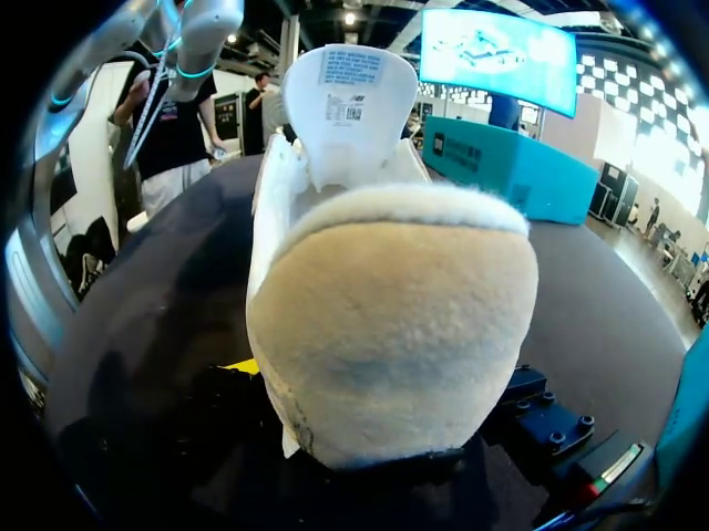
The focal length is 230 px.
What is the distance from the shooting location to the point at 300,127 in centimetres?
11.4

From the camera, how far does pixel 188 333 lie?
0.137 meters

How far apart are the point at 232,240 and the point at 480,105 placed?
4898 mm

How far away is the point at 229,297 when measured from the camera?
0.172 m

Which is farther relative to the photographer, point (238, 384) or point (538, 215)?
point (538, 215)

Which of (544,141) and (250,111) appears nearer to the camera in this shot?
(544,141)

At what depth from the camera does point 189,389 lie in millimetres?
103

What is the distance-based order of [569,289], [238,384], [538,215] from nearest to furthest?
[238,384] → [569,289] → [538,215]

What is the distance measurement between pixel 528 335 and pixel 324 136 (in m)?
0.211

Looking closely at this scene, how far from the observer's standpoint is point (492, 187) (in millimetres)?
326

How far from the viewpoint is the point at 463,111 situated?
3.596 m

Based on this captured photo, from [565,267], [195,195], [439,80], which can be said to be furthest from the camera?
[439,80]

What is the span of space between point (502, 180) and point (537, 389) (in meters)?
0.333

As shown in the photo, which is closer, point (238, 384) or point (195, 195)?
point (238, 384)

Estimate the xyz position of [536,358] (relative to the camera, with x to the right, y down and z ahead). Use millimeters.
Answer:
(125, 66, 134)

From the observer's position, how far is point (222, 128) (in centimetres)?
330.5

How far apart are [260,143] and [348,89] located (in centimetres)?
339.0

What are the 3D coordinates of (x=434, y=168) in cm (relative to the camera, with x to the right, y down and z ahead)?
(16.0, -25.5, 52.0)

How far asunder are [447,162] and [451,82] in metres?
1.191

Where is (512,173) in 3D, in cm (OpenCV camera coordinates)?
(21.3, -14.8, 27.9)

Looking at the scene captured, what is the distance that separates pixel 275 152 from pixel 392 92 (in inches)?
2.96

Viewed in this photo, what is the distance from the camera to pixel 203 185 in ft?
1.450

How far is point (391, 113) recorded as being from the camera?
0.116 meters
